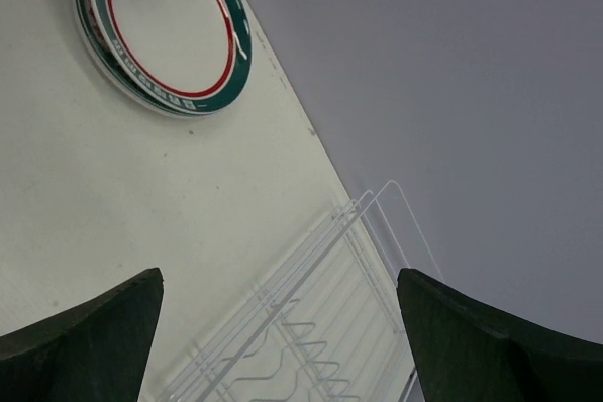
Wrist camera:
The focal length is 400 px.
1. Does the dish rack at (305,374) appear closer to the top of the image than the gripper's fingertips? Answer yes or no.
No.
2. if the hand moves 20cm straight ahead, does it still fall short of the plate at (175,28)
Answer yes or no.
yes
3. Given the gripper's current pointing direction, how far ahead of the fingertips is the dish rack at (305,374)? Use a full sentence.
Measured along the approach axis, the fingertips are short of the dish rack at (305,374) by 10.9cm.
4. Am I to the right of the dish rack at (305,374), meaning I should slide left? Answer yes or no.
no
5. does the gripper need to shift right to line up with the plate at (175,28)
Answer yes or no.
no
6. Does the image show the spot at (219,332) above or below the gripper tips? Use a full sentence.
In the image, the spot at (219,332) is below the gripper tips.
